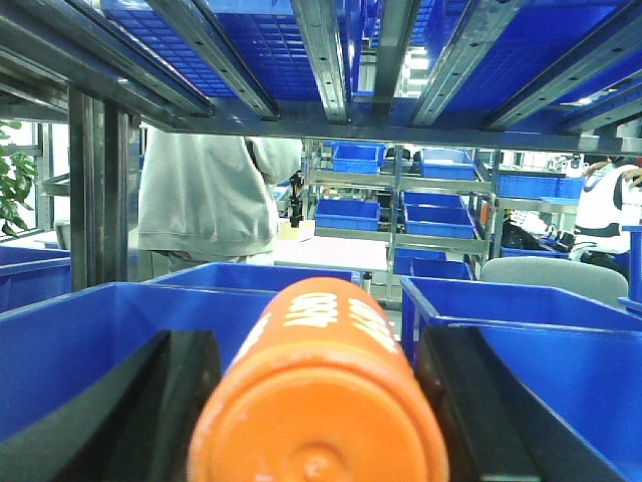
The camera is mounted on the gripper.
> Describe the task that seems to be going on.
A gripper seems to be holding an orange object near some bins, perhaps to sort or put it away.
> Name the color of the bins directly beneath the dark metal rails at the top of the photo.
Blue
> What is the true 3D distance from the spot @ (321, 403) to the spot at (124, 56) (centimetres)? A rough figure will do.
66
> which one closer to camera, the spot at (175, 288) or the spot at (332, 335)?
spot at (332, 335)
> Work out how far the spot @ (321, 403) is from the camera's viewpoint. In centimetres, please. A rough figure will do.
9
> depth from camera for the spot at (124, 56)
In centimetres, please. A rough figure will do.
65
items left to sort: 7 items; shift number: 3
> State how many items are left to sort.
There are 7 items left to sort.
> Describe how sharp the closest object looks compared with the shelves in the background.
Blurrier than the background
